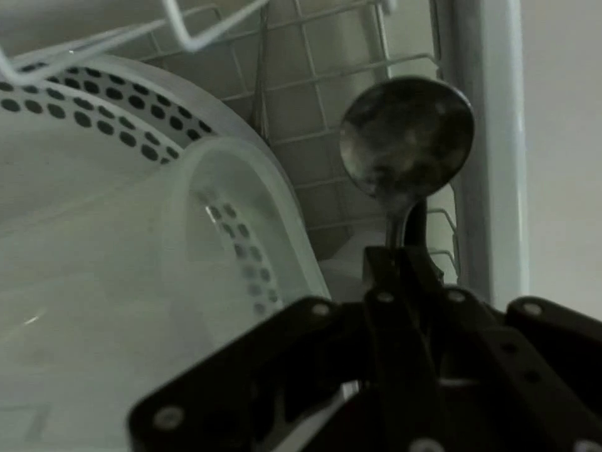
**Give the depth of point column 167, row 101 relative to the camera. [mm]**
245

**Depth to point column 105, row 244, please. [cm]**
17.6

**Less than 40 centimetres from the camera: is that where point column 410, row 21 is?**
yes

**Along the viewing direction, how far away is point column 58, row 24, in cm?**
28.5

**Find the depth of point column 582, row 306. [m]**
0.344

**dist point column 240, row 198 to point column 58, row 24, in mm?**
176

